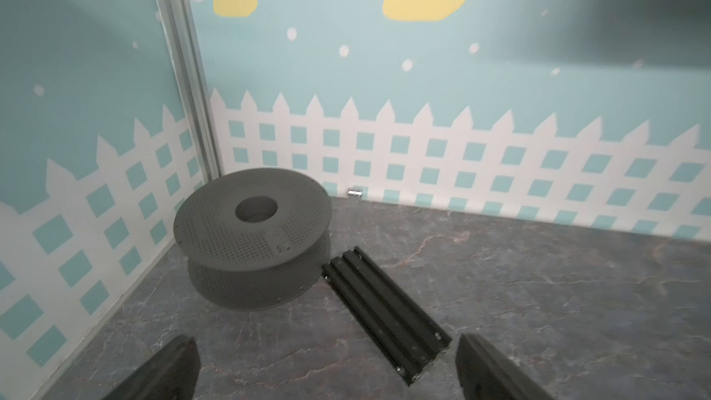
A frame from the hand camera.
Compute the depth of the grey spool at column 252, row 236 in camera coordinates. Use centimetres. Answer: Roughly 31.6 cm.
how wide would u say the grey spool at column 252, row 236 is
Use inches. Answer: Roughly 6.5 in.
